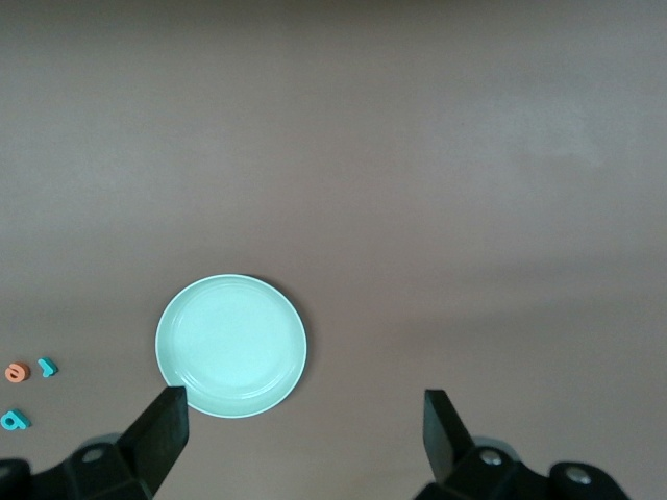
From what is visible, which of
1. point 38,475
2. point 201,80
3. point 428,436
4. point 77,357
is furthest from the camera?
point 77,357

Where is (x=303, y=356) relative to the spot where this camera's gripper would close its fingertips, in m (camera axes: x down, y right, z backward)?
(0.081, -0.032, -0.374)

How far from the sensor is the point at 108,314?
0.546m

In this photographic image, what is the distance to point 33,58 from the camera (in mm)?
503

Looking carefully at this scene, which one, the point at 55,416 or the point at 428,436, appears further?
the point at 55,416

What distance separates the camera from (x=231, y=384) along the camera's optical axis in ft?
1.839

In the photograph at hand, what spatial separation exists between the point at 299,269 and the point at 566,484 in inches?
18.41

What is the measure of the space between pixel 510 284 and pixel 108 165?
1.848 feet

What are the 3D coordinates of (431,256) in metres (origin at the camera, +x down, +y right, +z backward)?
(0.007, 0.131, -0.552)

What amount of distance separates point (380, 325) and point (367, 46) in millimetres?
370

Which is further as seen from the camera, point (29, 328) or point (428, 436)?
point (29, 328)

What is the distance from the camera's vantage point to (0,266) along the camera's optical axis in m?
0.533

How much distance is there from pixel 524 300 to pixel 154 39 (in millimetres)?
602

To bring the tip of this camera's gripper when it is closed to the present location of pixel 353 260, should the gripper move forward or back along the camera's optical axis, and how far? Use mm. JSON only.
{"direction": "forward", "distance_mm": 385}

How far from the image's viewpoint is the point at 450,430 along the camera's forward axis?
0.386ft

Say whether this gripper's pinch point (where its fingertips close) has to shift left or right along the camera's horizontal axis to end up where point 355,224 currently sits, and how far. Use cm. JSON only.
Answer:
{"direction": "right", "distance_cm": 3.7}

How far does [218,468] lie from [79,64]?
22.74 inches

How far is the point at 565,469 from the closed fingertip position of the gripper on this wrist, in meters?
0.094

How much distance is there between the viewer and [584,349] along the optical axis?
576 mm

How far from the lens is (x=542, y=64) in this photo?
526 mm

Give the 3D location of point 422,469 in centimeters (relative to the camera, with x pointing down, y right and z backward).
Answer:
(32.1, 12.8, -59.1)

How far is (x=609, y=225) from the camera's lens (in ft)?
1.823

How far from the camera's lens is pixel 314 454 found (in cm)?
58.2

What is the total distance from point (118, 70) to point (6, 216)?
0.242m

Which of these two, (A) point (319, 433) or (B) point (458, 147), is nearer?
(B) point (458, 147)

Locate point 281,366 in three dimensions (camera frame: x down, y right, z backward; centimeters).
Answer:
(15.8, -7.5, -55.7)

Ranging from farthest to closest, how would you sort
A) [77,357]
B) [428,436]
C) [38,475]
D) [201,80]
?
[77,357]
[201,80]
[428,436]
[38,475]
